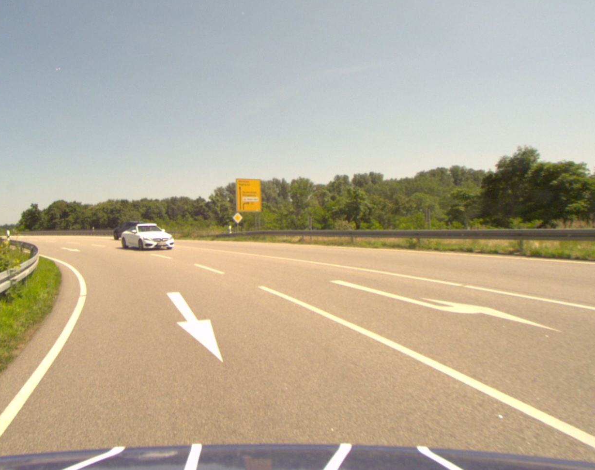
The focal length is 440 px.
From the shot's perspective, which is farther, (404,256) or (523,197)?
(523,197)

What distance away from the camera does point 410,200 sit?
42.2 meters

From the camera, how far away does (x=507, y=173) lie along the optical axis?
36.1 meters

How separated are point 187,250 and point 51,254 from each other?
7386 mm

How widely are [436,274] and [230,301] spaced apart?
5843 mm

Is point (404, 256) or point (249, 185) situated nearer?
point (404, 256)

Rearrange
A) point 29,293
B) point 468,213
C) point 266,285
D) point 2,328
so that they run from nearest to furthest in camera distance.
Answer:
point 2,328, point 29,293, point 266,285, point 468,213

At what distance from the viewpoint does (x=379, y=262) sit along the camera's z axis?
1515 cm

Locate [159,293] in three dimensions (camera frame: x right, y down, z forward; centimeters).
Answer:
(-321, 134, 963)

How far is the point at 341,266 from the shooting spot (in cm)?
1429

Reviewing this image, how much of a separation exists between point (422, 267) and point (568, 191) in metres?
22.5

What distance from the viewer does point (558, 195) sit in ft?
105

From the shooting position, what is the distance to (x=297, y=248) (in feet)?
73.7

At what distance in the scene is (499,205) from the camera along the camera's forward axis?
36.8 m

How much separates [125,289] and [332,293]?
16.5ft

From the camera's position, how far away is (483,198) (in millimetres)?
38227

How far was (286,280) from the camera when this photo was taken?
11.4 m

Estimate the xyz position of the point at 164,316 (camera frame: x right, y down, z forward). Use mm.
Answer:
(-2346, 1420, 7351)

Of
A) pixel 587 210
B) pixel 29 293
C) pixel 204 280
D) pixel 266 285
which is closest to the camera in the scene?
pixel 29 293

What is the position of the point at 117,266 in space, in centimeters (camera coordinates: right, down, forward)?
(-679, 120, 1540)

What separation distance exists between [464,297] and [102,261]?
14.2 meters

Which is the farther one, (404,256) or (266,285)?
(404,256)

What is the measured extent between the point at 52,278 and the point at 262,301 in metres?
6.94
